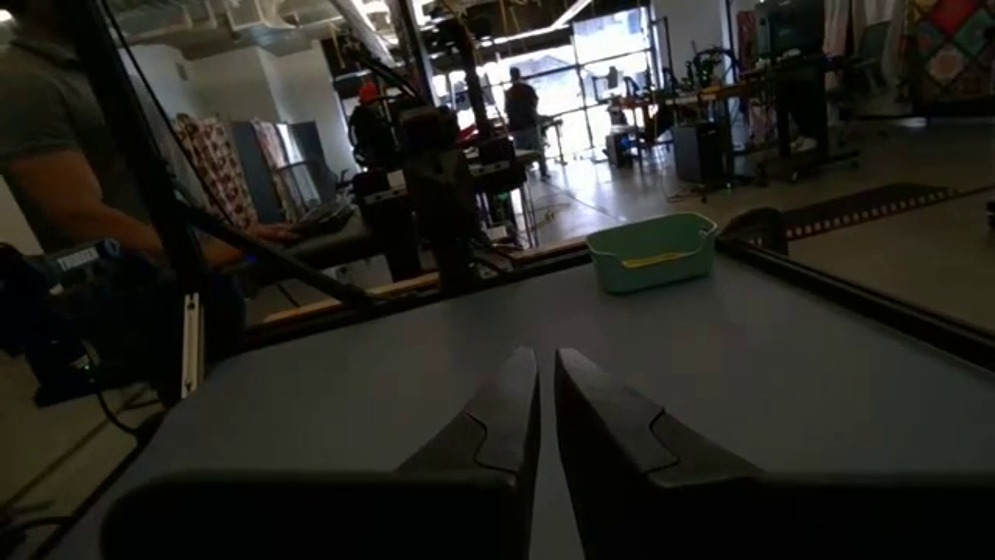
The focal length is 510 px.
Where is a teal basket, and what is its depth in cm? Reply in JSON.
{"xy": [644, 241], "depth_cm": 70.9}
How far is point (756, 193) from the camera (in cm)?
412.3
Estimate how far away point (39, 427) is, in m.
2.58
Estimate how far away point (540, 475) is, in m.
0.36
